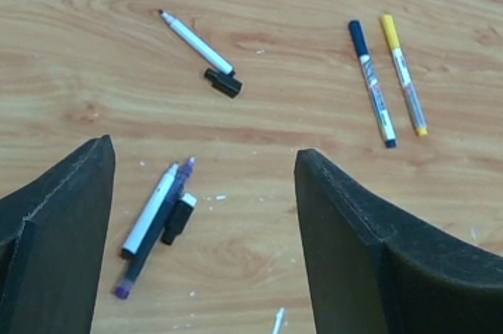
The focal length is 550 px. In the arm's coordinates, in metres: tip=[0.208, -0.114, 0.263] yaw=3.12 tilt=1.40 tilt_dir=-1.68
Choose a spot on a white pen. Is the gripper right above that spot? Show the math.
White pen: at (151, 208)
Spot straight below the gripper: (25, 286)
Gap right in the picture ≈ 0.078 m
Gap up in the picture ≈ 0.062 m
Picture right, in the arm's axes = (cos(yaw), sin(yaw)) = (cos(3.12), sin(3.12)) = (-1.000, 0.022)
Picture up, in the arm's axes = (-sin(yaw), cos(yaw)) = (-0.022, -1.000)
Move = gap right × picture right + gap up × picture up = 0.078 × (-1.000, 0.022) + 0.062 × (-0.022, -1.000) = (-0.079, -0.060) m
Goal = tip + move = (0.208, -0.114) + (-0.079, -0.060) = (0.129, -0.174) m
Length of the move = √((-0.079)² + (-0.060)²) = 0.099 m
Lined up (within 0.02 m)? 0.099 ≥ 0.02, so no
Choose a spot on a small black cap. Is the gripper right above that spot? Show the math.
Small black cap: at (222, 82)
Spot straight below the gripper: (25, 286)
Gap right in the picture ≈ 0.132 m
Gap up in the picture ≈ 0.179 m
Picture right, in the arm's axes = (cos(yaw), sin(yaw)) = (cos(3.12), sin(3.12)) = (-1.000, 0.022)
Picture up, in the arm's axes = (-sin(yaw), cos(yaw)) = (-0.022, -1.000)
Move = gap right × picture right + gap up × picture up = 0.132 × (-1.000, 0.022) + 0.179 × (-0.022, -1.000) = (-0.136, -0.176) m
Goal = tip + move = (0.208, -0.114) + (-0.136, -0.176) = (0.072, -0.290) m
Length of the move = √((-0.136)² + (-0.176)²) = 0.222 m
Lined up (within 0.02 m)? 0.222 ≥ 0.02, so no
